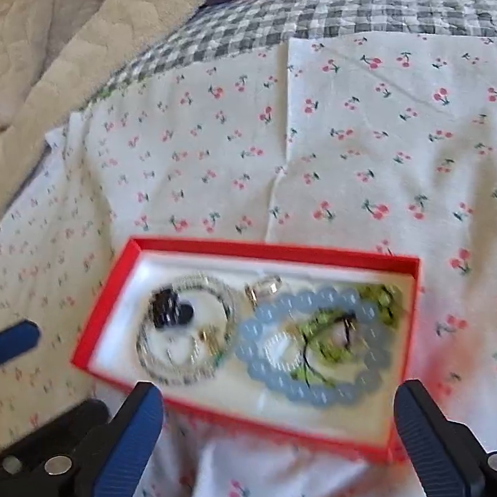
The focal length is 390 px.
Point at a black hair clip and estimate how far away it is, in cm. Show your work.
Pixel: (169, 313)
Edges: (168, 287), (174, 328)
Span in pixels = sqrt((174 - 168)^2 + (328 - 287)^2) = 41 px
Actual span ≈ 2.3 cm
Depth = focal length * actual span / span in pixels = 390 * 2.3 / 41 = 21.9 cm
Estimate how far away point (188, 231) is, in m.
0.30
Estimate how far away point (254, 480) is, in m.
0.19
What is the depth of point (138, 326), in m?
0.22
